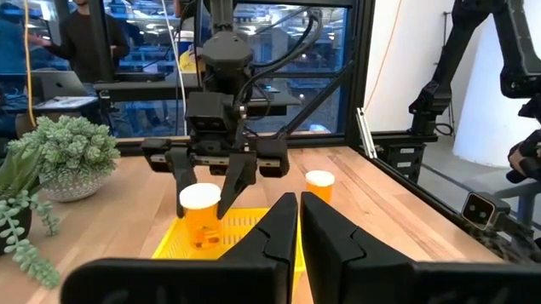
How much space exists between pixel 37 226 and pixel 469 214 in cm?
65.4

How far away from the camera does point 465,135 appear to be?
8.093ft

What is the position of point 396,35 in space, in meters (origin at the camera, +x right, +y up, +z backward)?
(1.171, 1.084, -2.542)

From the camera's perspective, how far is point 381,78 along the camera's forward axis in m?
2.674

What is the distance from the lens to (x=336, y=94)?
794mm

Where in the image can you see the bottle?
[201,222]

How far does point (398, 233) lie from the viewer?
40.2 centimetres

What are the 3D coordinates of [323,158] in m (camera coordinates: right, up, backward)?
(0.135, -0.017, -0.706)

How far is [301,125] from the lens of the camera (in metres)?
0.818

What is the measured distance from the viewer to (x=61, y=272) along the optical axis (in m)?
0.325

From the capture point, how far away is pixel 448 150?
2778mm

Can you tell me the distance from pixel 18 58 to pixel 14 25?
275 millimetres

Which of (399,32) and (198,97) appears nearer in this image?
(198,97)

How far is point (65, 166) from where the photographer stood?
17.32 inches

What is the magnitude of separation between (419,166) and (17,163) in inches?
36.55

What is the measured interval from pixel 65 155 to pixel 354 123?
2.165 ft

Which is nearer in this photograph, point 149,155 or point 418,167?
point 149,155

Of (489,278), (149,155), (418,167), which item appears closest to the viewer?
(489,278)
